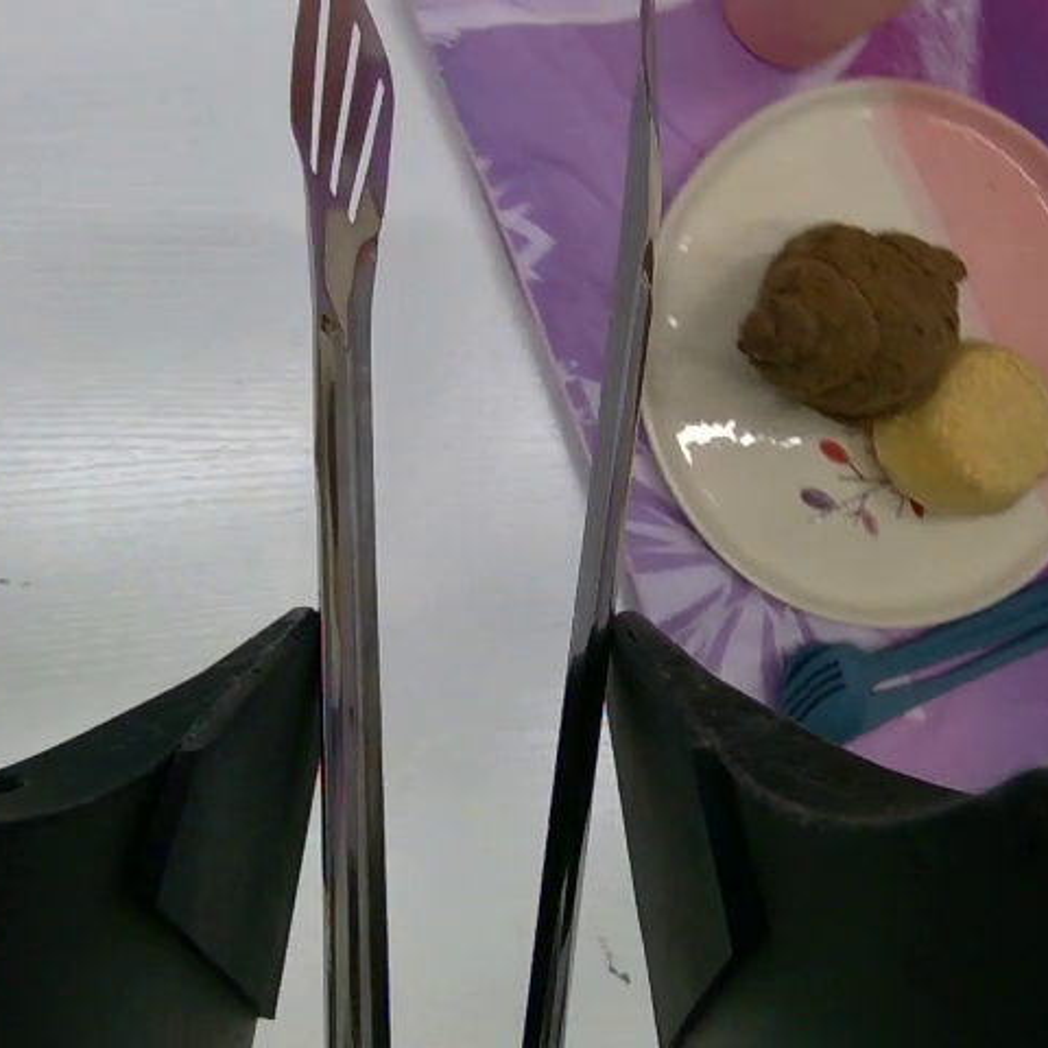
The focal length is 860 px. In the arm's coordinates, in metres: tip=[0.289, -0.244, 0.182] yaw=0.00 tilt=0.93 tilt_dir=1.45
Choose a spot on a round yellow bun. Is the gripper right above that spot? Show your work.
Round yellow bun: at (972, 448)
Going straight down, the gripper lands at: (412, 593)
Gap right in the picture ≈ 0.193 m
Gap up in the picture ≈ 0.051 m
Picture right, in the arm's axes = (cos(yaw), sin(yaw)) = (cos(0.00), sin(0.00)) = (1.000, 0.000)
Picture up, in the arm's axes = (-sin(yaw), cos(yaw)) = (0.000, 1.000)
Move = gap right × picture right + gap up × picture up = 0.193 × (1.000, 0.000) + 0.051 × (0.000, 1.000) = (0.193, 0.051) m
Goal = tip + move = (0.289, -0.244) + (0.193, 0.051) = (0.482, -0.193) m
Length of the move = √(0.193² + 0.051²) = 0.200 m
Lined up (within 0.02 m)? 0.200 ≥ 0.02, so no
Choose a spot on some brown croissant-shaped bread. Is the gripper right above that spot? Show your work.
Brown croissant-shaped bread: at (852, 326)
Going straight down, the gripper lands at: (412, 593)
Gap right in the picture ≈ 0.135 m
Gap up in the picture ≈ 0.086 m
Picture right, in the arm's axes = (cos(yaw), sin(yaw)) = (cos(0.00), sin(0.00)) = (1.000, 0.000)
Picture up, in the arm's axes = (-sin(yaw), cos(yaw)) = (0.000, 1.000)
Move = gap right × picture right + gap up × picture up = 0.135 × (1.000, 0.000) + 0.086 × (0.000, 1.000) = (0.135, 0.086) m
Goal = tip + move = (0.289, -0.244) + (0.135, 0.086) = (0.424, -0.158) m
Length of the move = √(0.135² + 0.086²) = 0.160 m
Lined up (within 0.02 m)? 0.160 ≥ 0.02, so no
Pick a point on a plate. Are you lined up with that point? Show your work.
Plate: at (784, 490)
Going straight down, the gripper lands at: (412, 593)
Gap right in the picture ≈ 0.141 m
Gap up in the picture ≈ 0.039 m
Picture right, in the arm's axes = (cos(yaw), sin(yaw)) = (cos(0.00), sin(0.00)) = (1.000, 0.000)
Picture up, in the arm's axes = (-sin(yaw), cos(yaw)) = (0.000, 1.000)
Move = gap right × picture right + gap up × picture up = 0.141 × (1.000, 0.000) + 0.039 × (0.000, 1.000) = (0.141, 0.039) m
Goal = tip + move = (0.289, -0.244) + (0.141, 0.039) = (0.430, -0.205) m
Length of the move = √(0.141² + 0.039²) = 0.146 m
Lined up (within 0.02 m)? 0.146 ≥ 0.02, so no
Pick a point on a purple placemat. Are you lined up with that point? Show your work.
Purple placemat: at (536, 70)
Going straight down, the gripper lands at: (412, 593)
Gap right in the picture ≈ 0.044 m
Gap up in the picture ≈ 0.191 m
Picture right, in the arm's axes = (cos(yaw), sin(yaw)) = (cos(0.00), sin(0.00)) = (1.000, 0.000)
Picture up, in the arm's axes = (-sin(yaw), cos(yaw)) = (0.000, 1.000)
Move = gap right × picture right + gap up × picture up = 0.044 × (1.000, 0.000) + 0.191 × (0.000, 1.000) = (0.044, 0.191) m
Goal = tip + move = (0.289, -0.244) + (0.044, 0.191) = (0.333, -0.053) m
Length of the move = √(0.044² + 0.191²) = 0.196 m
Lined up (within 0.02 m)? 0.196 ≥ 0.02, so no
